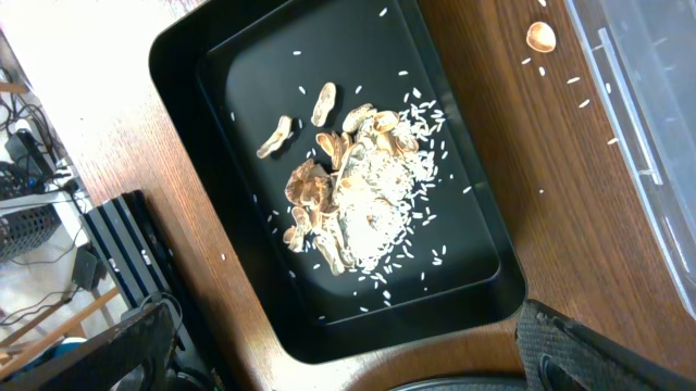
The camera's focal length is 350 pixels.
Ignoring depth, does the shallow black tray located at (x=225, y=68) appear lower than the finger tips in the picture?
Nope.
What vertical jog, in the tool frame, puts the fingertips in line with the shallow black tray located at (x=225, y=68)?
It's 4.0 centimeters up in the gripper's frame.
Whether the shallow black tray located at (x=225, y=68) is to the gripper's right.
Nope
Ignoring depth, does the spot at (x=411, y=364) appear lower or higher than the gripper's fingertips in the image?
The spot at (x=411, y=364) is lower in the image.
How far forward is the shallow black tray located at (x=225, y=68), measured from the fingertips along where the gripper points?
It's 22.3 centimeters.
